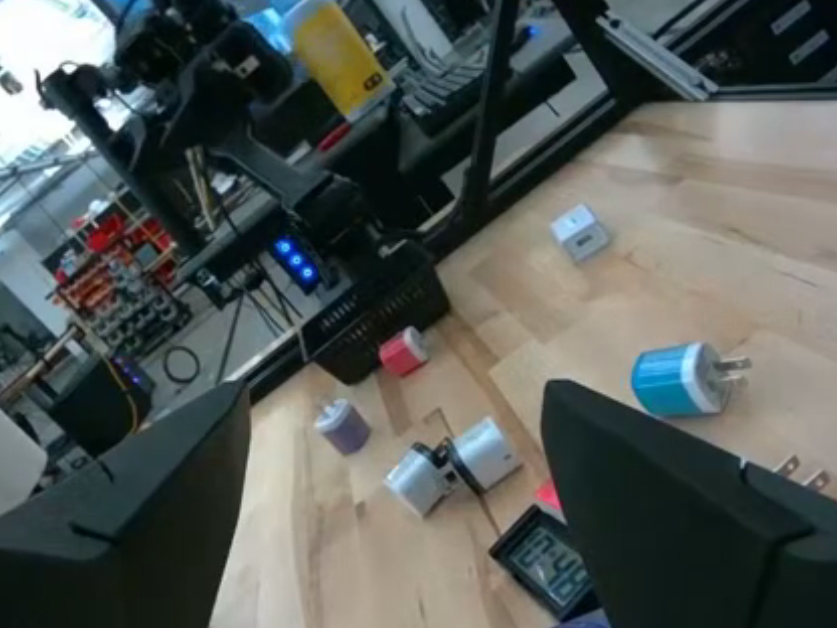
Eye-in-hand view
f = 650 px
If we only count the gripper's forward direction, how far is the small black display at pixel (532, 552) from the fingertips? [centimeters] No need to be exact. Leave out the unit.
15
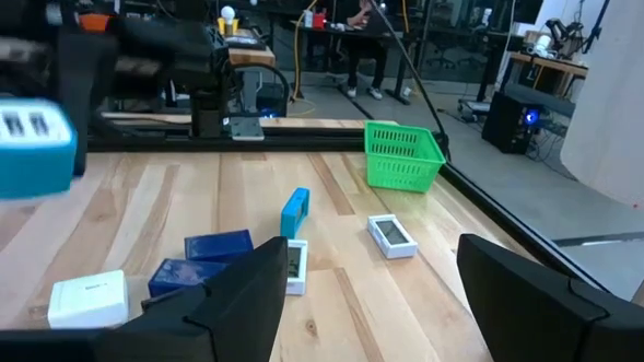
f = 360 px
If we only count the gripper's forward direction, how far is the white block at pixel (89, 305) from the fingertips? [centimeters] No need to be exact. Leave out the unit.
11
